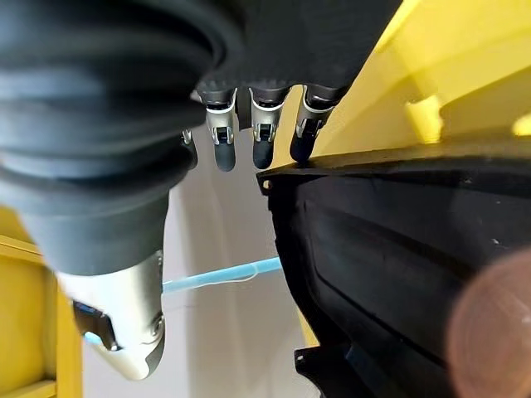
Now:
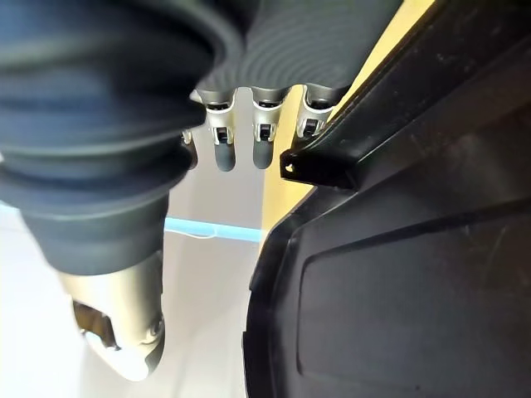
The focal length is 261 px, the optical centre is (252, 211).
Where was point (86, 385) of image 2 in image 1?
out of view
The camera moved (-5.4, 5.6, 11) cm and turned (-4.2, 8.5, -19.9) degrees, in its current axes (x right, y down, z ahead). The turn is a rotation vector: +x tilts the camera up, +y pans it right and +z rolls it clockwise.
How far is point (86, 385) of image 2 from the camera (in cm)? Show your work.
Same point in image 1: out of view, so can't triangulate
Estimated depth ≈ 52.6 cm
